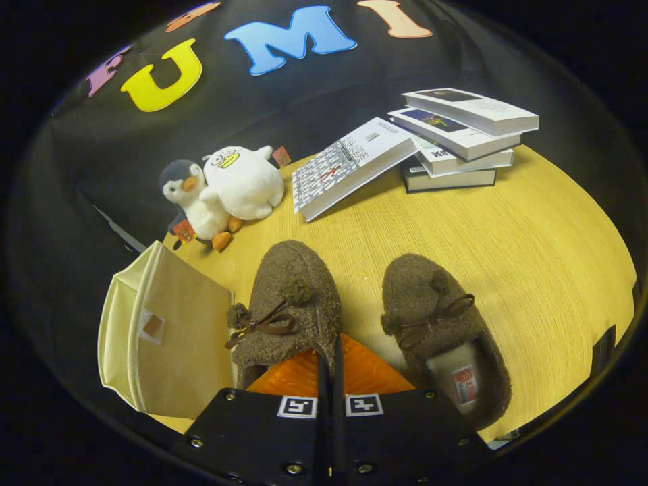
Point to a wooden table.

column 499, row 270

How far off is the plush duck from whoever took this picture?

40.3 centimeters

Which is the more faraway one, the spot at pixel column 173, row 239 or the spot at pixel column 187, row 328?

the spot at pixel column 173, row 239

what is distance of the spot at pixel column 245, row 110 to the camera

53.4 centimeters

Point to a plush penguin.

column 192, row 199

Give the pixel coordinates of a beige fabric storage box.

column 162, row 337

